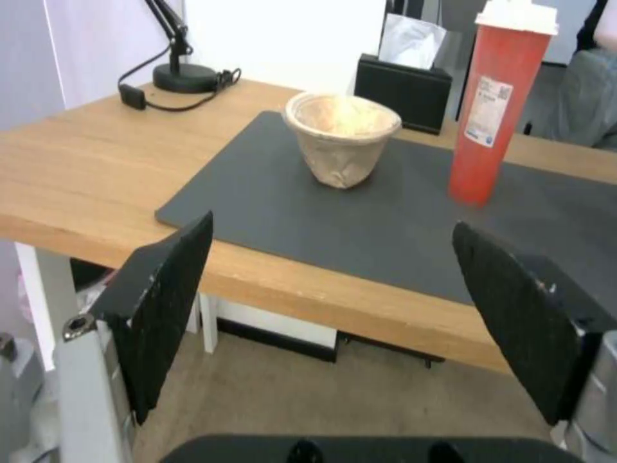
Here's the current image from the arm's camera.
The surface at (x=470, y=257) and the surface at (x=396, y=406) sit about 115.4 centimetres from each other.
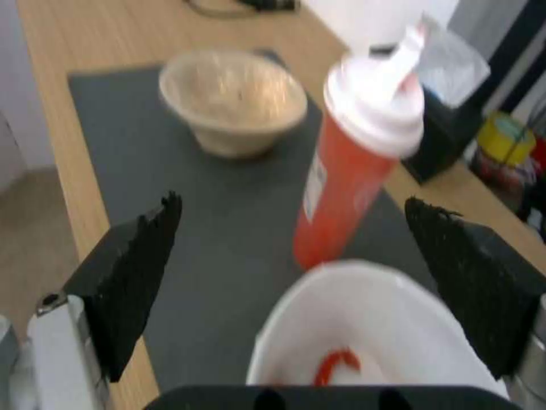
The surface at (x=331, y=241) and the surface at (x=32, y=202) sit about 133.4 centimetres from each other.
